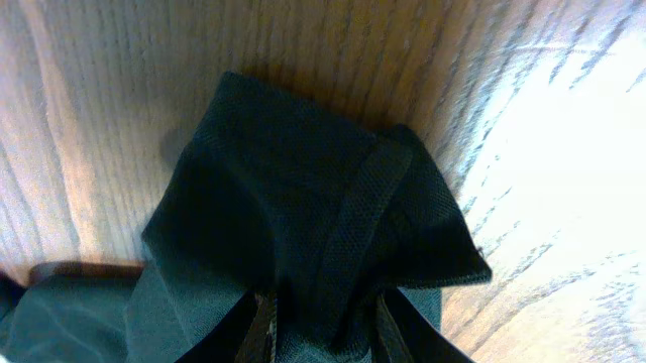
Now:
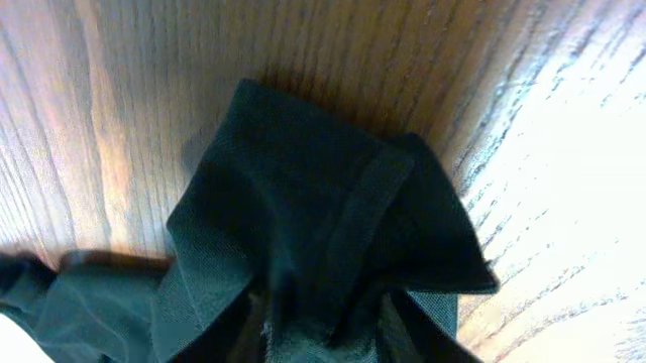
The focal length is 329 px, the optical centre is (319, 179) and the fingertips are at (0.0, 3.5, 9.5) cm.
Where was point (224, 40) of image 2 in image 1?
[175, 31]
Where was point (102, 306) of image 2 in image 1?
[74, 319]
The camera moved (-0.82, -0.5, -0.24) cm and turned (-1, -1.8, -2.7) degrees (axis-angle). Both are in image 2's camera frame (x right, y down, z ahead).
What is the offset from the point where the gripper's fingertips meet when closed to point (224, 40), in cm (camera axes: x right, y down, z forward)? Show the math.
Same point in image 1: (175, 31)
Lens distortion: small
With the camera's turn undone = (175, 31) rotated by (1, 1.8, 2.7) degrees = (193, 20)
Parallax in x = 193 - 224 = -31 px
Pixels from centre = 193 - 319 = -126 px
Depth = (focal length * move right - pixels from centre * move ahead) / parallax = (329 * (-0.82) - (-126) * (-0.24)) / (-31) = (-269.78 - 30.24) / (-31) = -300.02 / (-31) = 9.7 cm
Right of the camera = (x - centre x) * depth / focal length = (224 - 319) * 9.7 / 329 = -2.8 cm
Down from the camera = (y - centre y) * depth / focal length = (40 - 179) * 9.7 / 329 = -4.1 cm
From the fingertips = (right, down, depth) - fingertips = (-2.8, -4.1, 9.7) - (0.0, 3.5, 9.5) = (-2.8, -7.6, 0.2) cm
Between the fingers? no
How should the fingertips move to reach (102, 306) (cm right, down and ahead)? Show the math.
Same point in image 1: (74, 319)
Lens distortion: small
With the camera's turn undone = (74, 319) rotated by (1, 1.8, 2.7) degrees = (85, 298)
Parallax in x = 85 - 102 = -17 px
Pixels from centre = 85 - 319 = -234 px
Depth = (focal length * move right - pixels from centre * move ahead) / parallax = (329 * (-0.82) - (-234) * (-0.24)) / (-17) = (-269.78 - 56.16) / (-17) = -325.94 / (-17) = 19.2 cm
Right of the camera: about -12.9 cm
Down from the camera: about 7.5 cm
From the fingertips = (right, down, depth) - fingertips = (-12.9, 7.5, 19.2) - (0.0, 3.5, 9.5) = (-12.9, 4.0, 9.7) cm
Between the fingers? no
